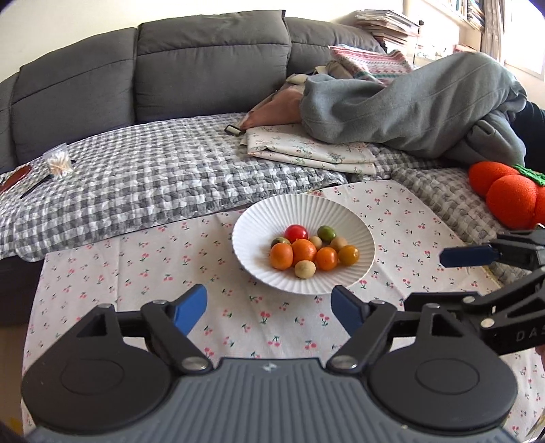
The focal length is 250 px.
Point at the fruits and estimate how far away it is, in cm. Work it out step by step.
Location: (309, 249)
Opposite edges: (293, 252), (316, 250)
Size in the image = √((316 - 293)² + (252 - 250)²) = 23 px
Physical size ≈ 3.4 cm
Depth = focal length × physical size / size in the image = 250 × 3.4 / 23 = 37.0 cm
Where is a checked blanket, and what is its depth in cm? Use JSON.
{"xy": [153, 177], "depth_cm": 46.2}
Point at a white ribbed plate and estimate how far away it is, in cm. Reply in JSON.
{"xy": [259, 232], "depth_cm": 40.7}
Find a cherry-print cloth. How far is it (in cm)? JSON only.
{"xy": [136, 259], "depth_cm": 38.4}
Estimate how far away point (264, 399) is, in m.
0.045
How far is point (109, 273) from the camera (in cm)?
35.8
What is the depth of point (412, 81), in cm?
50.9
